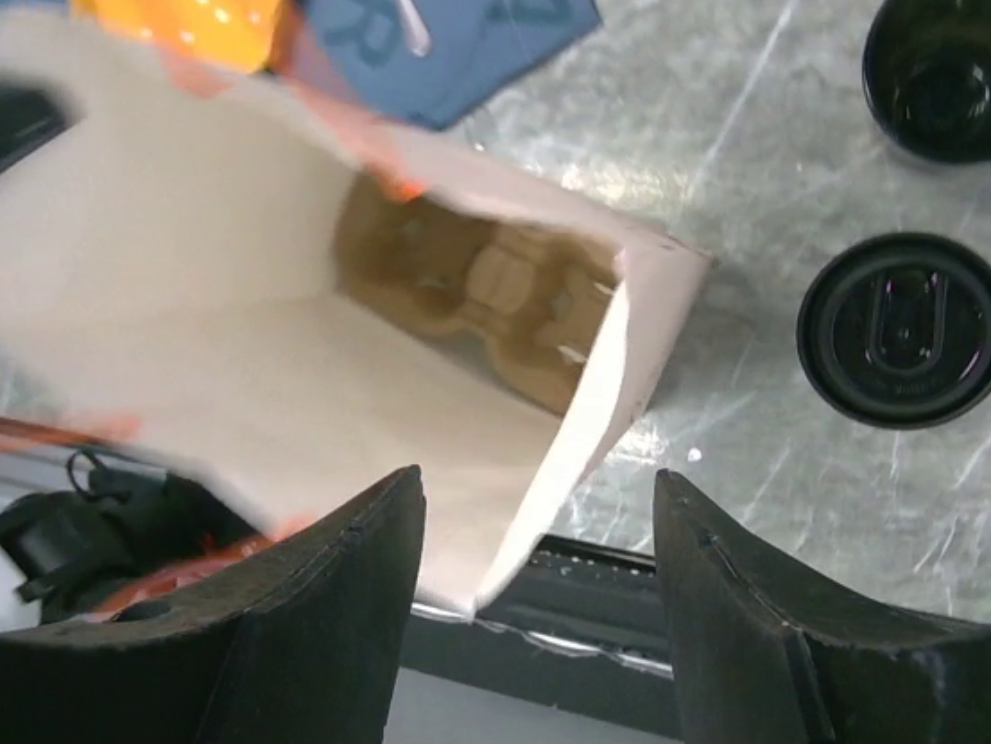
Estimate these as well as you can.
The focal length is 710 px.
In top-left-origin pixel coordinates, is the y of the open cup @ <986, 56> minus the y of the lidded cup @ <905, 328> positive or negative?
Negative

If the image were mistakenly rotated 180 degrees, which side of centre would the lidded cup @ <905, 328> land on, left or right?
Left

